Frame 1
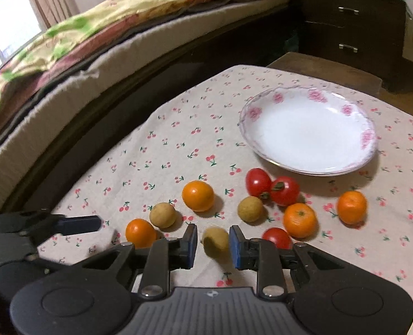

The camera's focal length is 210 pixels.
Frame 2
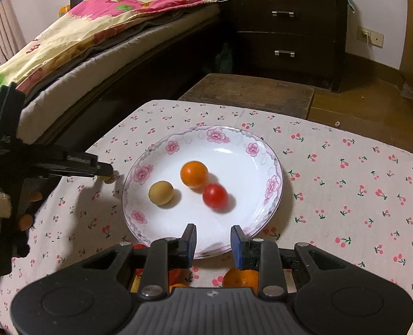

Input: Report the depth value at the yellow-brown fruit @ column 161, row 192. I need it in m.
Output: 0.231 m.
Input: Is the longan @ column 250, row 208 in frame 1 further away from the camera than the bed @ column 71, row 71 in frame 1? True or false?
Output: False.
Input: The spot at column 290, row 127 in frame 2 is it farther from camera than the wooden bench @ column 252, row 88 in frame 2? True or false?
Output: False.
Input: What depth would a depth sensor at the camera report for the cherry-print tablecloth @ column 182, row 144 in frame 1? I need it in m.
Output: 0.305 m.
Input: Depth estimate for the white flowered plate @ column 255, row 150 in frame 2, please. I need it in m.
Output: 0.253 m.
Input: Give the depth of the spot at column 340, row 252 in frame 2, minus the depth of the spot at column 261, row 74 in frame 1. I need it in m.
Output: -0.241 m.
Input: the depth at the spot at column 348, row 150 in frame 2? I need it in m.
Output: 0.247 m.
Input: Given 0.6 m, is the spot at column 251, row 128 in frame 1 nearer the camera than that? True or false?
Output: True.
